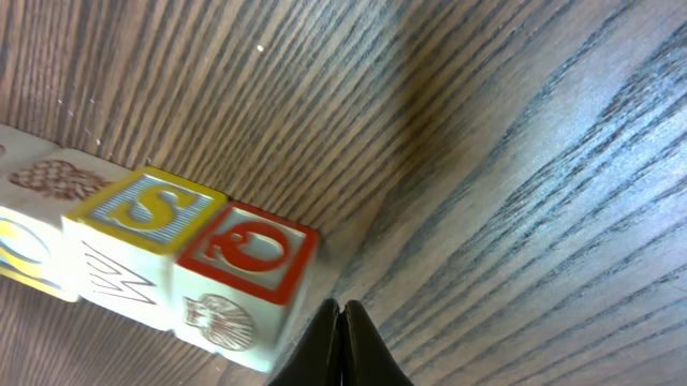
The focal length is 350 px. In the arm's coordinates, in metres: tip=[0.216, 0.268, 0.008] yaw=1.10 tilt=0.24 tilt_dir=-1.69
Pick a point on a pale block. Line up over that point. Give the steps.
Pale block: at (46, 187)
Going straight down, the gripper lands at: (353, 273)
Gap right in the image ≈ -0.085 m
Gap up in the image ≈ 0.030 m
Image right, in the arm's axes = (cos(yaw), sin(yaw)) = (cos(1.10), sin(1.10)) = (0.454, 0.891)
Image up, in the arm's axes = (-sin(yaw), cos(yaw)) = (-0.891, 0.454)
Move = gap right * image right + gap up * image up = -0.085 * (0.454, 0.891) + 0.030 * (-0.891, 0.454) = (-0.065, -0.062) m
New position = tip + move = (0.216, 0.268) + (-0.065, -0.062) = (0.151, 0.206) m
Length of the move = sqrt((-0.065)^2 + (-0.062)^2) = 0.090 m
Already lined up (within 0.02 m)? 0.090 >= 0.02, so no
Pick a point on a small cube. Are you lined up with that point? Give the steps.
Small cube: at (239, 268)
Going straight down, the gripper lands at: (353, 273)
Gap right in the image ≈ -0.025 m
Gap up in the image ≈ 0.016 m
Image right, in the arm's axes = (cos(yaw), sin(yaw)) = (cos(1.10), sin(1.10)) = (0.454, 0.891)
Image up, in the arm's axes = (-sin(yaw), cos(yaw)) = (-0.891, 0.454)
Move = gap right * image right + gap up * image up = -0.025 * (0.454, 0.891) + 0.016 * (-0.891, 0.454) = (-0.026, -0.015) m
New position = tip + move = (0.216, 0.268) + (-0.026, -0.015) = (0.190, 0.253) m
Length of the move = sqrt((-0.026)^2 + (-0.015)^2) = 0.030 m
Lined up (within 0.02 m)? 0.030 >= 0.02, so no
